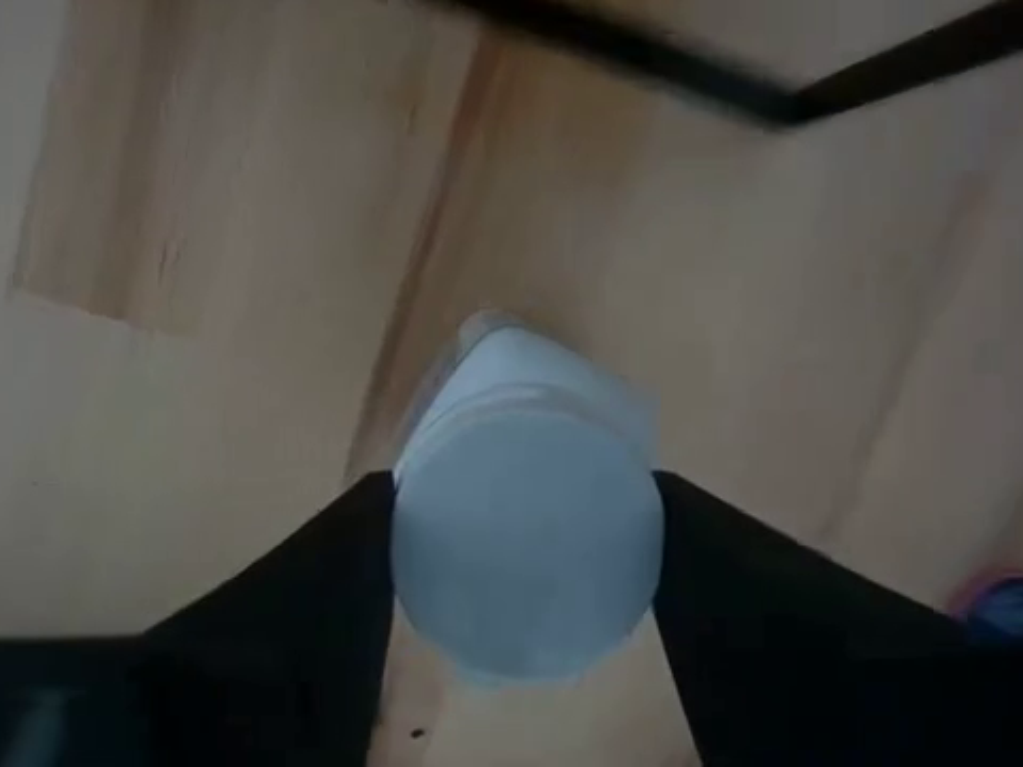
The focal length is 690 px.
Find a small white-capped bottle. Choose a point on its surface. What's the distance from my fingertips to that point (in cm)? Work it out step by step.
Where the fingertips would meet: at (524, 510), depth ≈ 11.0 cm
Small white-capped bottle: at (523, 531), depth ≈ 9.4 cm
Ahead = object depth − fingertip depth = 9.4 − 11.0 = -1.6 cm
Right of the fingertips ≈ -0.2 cm
Down from the fingertips ≈ 0.0 cm
Distance = √(ahead² + right² + down²) = √((-1.6)² + (-0.2)² + 0.0²) = 1.6 cm
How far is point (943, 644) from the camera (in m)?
0.06
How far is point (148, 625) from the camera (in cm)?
19.1
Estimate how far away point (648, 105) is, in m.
0.17
